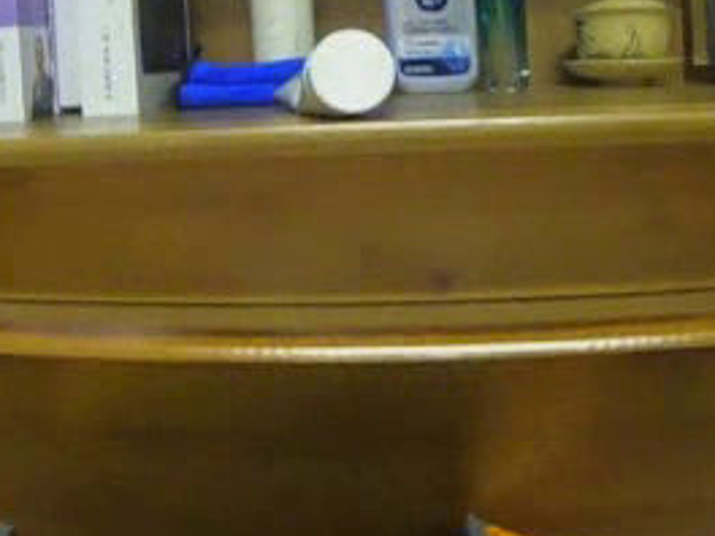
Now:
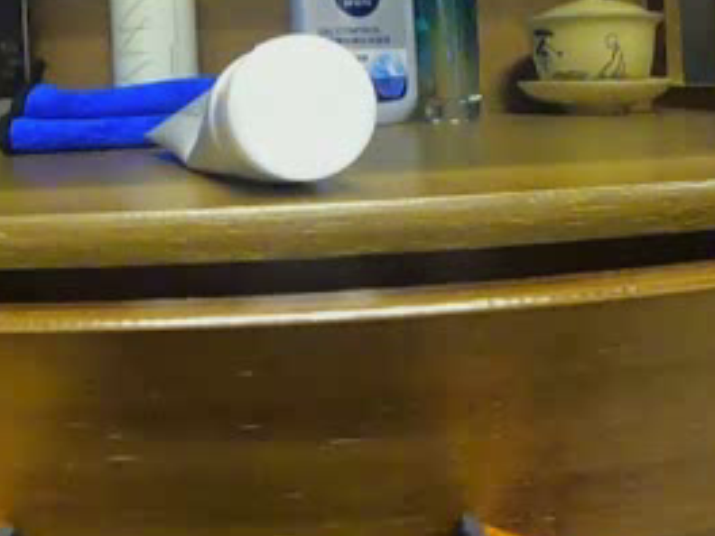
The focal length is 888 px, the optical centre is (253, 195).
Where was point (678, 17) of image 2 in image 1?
[698, 8]
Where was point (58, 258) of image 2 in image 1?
[211, 147]
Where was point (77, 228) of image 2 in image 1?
[222, 131]
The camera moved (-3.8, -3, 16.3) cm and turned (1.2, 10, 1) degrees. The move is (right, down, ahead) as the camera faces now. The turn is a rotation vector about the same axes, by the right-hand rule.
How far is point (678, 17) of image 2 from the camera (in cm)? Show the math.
In image 1: (698, 8)
Lens distortion: too large to triangulate
Depth by eye ≈ 49.9 cm
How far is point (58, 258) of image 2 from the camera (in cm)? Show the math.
In image 1: (211, 147)
Lens distortion: too large to triangulate
Depth by eye ≈ 19.0 cm
